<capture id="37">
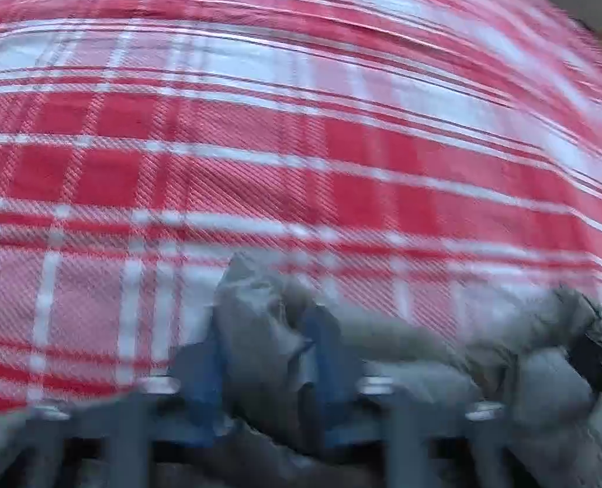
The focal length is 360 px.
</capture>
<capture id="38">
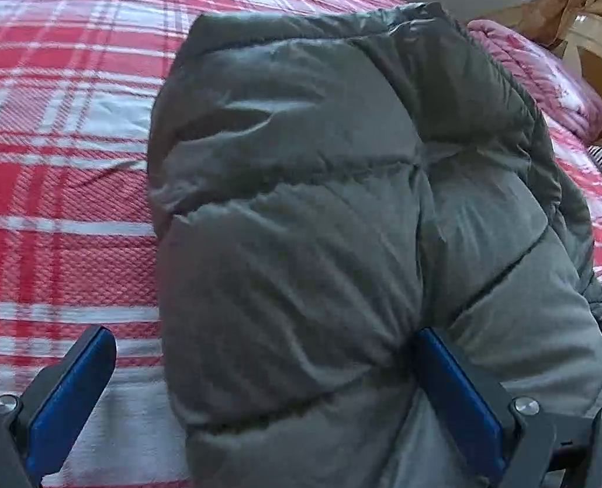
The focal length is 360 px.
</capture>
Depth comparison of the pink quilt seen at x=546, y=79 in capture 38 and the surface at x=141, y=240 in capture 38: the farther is the pink quilt seen at x=546, y=79 in capture 38.
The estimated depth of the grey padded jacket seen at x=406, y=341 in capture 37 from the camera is 14.8 cm.
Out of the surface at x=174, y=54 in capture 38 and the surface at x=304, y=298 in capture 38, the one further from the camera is the surface at x=174, y=54 in capture 38.
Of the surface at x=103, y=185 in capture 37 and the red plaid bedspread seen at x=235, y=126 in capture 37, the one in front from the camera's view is the surface at x=103, y=185 in capture 37.
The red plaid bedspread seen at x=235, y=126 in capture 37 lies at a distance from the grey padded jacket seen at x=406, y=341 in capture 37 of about 13.0 cm.
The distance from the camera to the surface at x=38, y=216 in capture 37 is 12.4 cm.
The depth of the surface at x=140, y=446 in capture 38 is 9.3 cm.
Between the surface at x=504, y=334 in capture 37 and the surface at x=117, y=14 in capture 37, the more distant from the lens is the surface at x=117, y=14 in capture 37.
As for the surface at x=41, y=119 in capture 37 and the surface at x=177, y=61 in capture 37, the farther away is the surface at x=177, y=61 in capture 37.
